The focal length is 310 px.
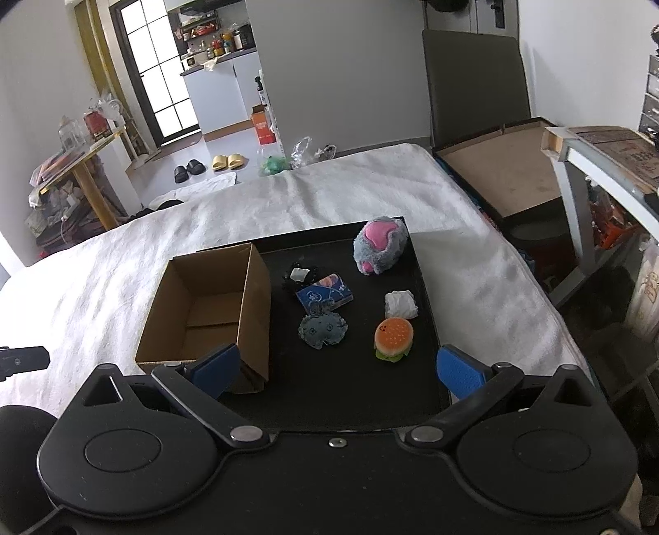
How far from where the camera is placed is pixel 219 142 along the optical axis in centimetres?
238.0

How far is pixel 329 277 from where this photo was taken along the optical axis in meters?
0.456

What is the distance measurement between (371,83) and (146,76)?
248.8cm

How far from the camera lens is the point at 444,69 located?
666 mm

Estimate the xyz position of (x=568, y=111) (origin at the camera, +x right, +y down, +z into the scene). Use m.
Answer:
(0.672, -0.468, 0.607)

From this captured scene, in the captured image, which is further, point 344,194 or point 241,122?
point 241,122

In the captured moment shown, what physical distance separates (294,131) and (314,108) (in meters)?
0.167

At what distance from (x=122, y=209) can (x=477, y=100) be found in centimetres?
194.0

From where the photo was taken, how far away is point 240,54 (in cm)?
200.5

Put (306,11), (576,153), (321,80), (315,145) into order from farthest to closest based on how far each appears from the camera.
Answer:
(315,145)
(321,80)
(306,11)
(576,153)

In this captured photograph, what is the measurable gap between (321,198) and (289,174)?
15.8 centimetres

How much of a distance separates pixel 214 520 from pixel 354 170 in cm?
73.6

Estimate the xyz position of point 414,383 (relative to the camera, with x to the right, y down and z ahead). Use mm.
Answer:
(92, 132, 338)

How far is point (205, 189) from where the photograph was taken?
1.735 m

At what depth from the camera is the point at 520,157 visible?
62.7cm

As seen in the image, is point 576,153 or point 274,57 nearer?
point 576,153

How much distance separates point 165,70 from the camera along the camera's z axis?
7.287ft

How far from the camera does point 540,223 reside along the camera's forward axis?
0.507 m

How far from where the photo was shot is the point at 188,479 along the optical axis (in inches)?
1.57

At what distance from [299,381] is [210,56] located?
9.427 feet

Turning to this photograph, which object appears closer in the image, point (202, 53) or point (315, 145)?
point (315, 145)

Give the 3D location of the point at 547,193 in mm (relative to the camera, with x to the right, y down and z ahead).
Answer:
(455, -171, 533)

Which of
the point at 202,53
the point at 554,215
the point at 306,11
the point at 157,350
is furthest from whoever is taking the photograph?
the point at 202,53
